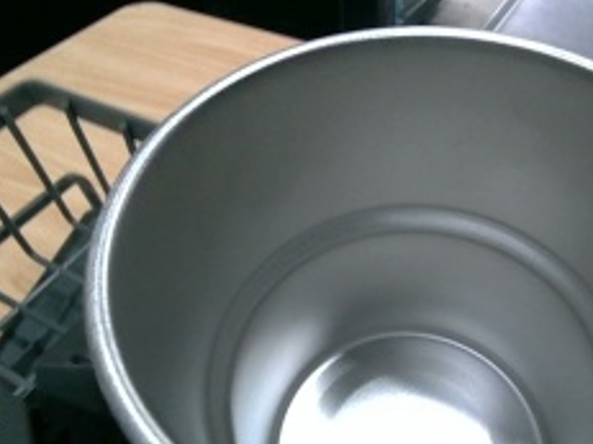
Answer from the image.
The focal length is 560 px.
Operator: Work out how far the point at column 44, row 127 is from the camera's viewpoint. A rough figure will do.
Robot: about 373 mm
Operator: Which one is more in the foreground, the point at column 304, row 14 or the point at column 424, row 6?
Robot: the point at column 304, row 14
Operator: what is the distance from camera to the point at column 188, row 57 minus the distance to the point at column 119, row 127
A rough figure will do.
Robot: about 226 mm
